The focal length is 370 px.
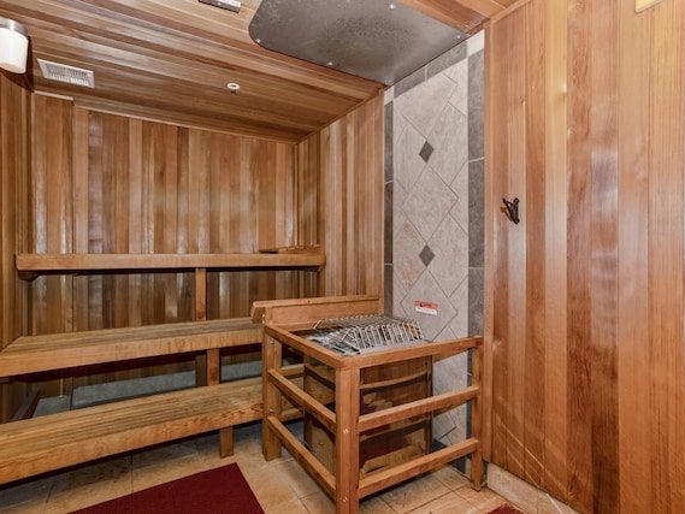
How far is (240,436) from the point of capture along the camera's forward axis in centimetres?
226

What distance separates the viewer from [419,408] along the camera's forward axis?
1.49 metres

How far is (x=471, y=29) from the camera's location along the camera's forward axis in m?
1.69

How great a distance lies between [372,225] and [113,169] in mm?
1954

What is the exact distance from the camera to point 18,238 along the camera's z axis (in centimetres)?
212

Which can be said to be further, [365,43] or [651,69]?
[365,43]

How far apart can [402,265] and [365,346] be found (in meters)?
0.66

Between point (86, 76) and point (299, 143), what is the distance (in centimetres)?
162

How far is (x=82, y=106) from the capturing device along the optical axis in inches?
101

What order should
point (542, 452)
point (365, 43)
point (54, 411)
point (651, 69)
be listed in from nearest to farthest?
1. point (651, 69)
2. point (542, 452)
3. point (365, 43)
4. point (54, 411)

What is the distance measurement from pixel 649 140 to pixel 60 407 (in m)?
3.52

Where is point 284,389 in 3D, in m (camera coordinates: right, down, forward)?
(-0.27, 0.62, 1.73)

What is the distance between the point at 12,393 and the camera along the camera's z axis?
2.02 m

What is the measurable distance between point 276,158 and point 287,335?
2.07 m

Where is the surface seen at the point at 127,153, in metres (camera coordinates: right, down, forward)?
(-1.60, -0.77, 2.75)

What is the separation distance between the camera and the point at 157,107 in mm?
2586

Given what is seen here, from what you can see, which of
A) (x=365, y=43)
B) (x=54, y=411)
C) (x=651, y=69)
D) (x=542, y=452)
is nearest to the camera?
(x=651, y=69)

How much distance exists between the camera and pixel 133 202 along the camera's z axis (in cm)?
279

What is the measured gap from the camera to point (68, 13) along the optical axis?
161 centimetres

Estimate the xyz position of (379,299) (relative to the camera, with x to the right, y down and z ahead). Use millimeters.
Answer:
(231, 260, 2266)

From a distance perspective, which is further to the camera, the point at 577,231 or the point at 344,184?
the point at 344,184

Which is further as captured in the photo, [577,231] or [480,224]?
[480,224]

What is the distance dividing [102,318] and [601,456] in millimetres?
3029
